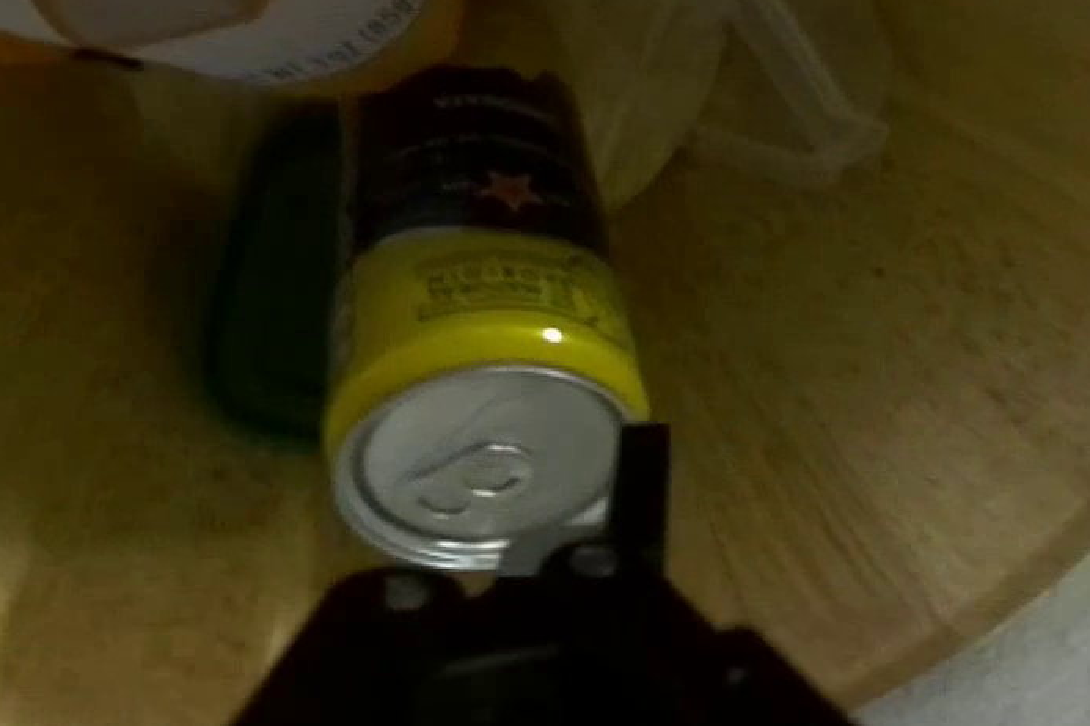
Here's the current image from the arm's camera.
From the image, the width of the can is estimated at 2.1 inches.
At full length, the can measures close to 4.0 inches.
